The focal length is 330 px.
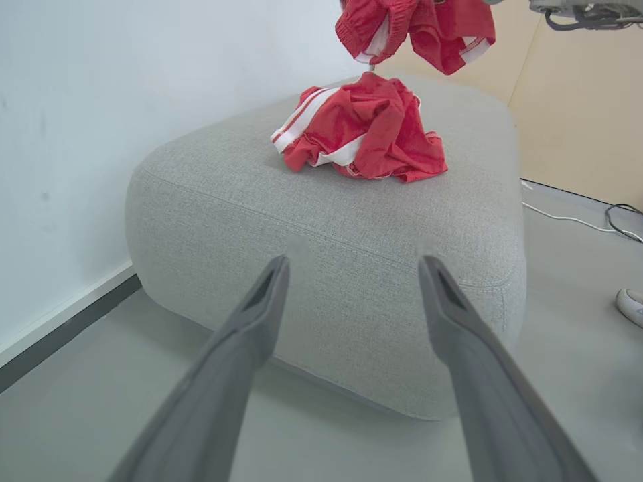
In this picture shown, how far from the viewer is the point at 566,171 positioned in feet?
4.248

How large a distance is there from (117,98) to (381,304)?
1.711 feet

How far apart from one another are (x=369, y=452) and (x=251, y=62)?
2.731 ft

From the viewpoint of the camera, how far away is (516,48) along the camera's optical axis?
47.65 inches

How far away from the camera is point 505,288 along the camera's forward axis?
34.1 cm

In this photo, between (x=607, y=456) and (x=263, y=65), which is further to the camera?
(x=263, y=65)

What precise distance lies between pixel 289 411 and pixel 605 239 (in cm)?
122.3

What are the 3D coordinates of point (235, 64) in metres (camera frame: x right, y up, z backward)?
(-0.185, 0.384, -0.738)

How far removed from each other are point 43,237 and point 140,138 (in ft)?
0.727

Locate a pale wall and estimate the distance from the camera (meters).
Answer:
(23, 134), 0.442 meters

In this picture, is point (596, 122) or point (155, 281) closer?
point (155, 281)

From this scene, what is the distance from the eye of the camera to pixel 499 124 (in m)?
0.741

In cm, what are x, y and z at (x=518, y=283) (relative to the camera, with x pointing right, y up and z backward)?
(23.1, -5.0, -35.7)

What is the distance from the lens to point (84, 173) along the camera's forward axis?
0.533 meters

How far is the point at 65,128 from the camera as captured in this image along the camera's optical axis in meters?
0.487

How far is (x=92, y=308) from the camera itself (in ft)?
2.007

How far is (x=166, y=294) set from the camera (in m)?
0.502

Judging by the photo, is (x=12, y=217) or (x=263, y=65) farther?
(x=263, y=65)
